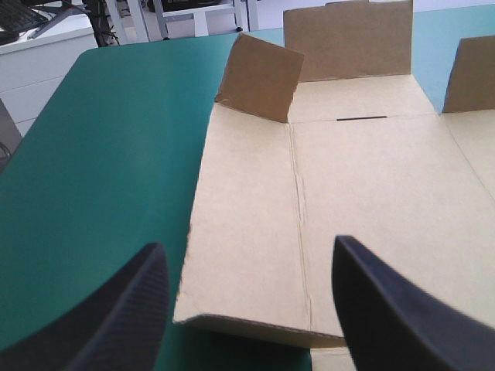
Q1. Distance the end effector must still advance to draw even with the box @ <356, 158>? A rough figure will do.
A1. About 12 in.

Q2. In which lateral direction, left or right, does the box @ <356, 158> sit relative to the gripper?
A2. Right.

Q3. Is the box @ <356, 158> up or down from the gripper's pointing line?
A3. Down.

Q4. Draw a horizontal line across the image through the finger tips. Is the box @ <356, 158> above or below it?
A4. Above.

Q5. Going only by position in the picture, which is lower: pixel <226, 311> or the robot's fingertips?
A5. Pixel <226, 311>.

